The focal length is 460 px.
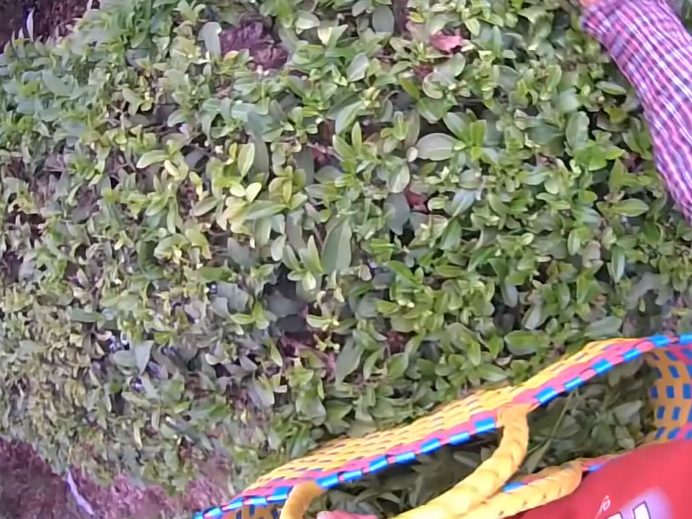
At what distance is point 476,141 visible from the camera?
366 millimetres

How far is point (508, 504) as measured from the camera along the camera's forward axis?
183 millimetres

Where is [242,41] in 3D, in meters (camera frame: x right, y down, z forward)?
(-0.366, -0.685, 1.324)

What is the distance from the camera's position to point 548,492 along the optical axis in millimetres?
192

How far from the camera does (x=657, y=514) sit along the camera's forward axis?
168 mm

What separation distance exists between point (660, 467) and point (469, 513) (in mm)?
121

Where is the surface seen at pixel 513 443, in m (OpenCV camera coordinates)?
(0.081, 0.095, 0.206)

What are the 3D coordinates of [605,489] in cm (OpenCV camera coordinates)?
(15.1, 14.8, 22.1)

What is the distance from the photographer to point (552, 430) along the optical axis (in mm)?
360

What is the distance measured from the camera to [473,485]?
18.0 centimetres

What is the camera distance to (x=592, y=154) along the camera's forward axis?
0.339 m

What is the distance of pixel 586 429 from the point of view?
354 mm

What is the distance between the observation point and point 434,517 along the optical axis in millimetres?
170
